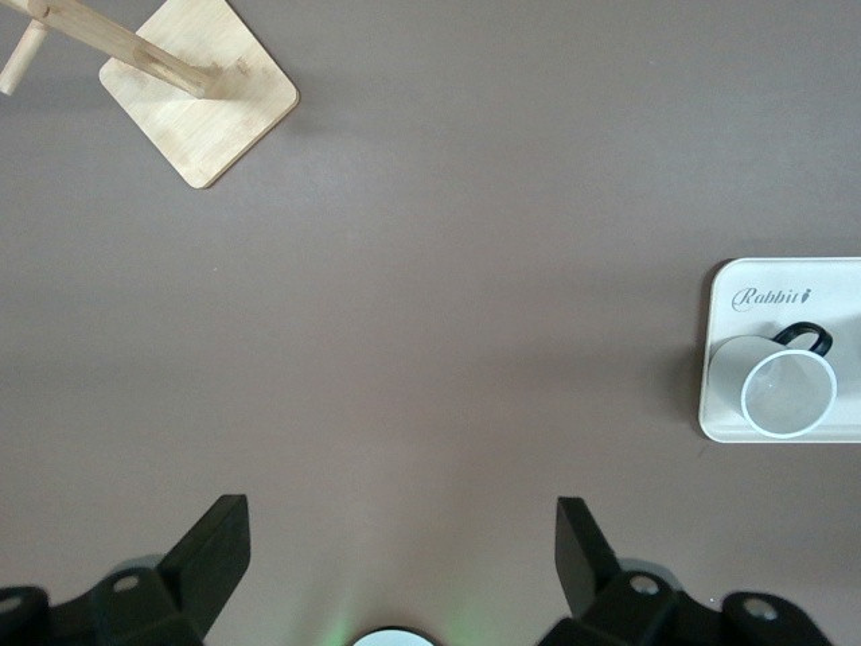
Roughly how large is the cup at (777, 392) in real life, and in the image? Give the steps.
True size ~ 10.6 cm
Edge pixels: (765, 338), (788, 438)
Size in the image = sqrt((788 - 765)**2 + (438 - 338)**2) = 103 px
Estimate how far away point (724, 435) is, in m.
0.62
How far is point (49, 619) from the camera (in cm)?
10.0
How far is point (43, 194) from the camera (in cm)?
59.8
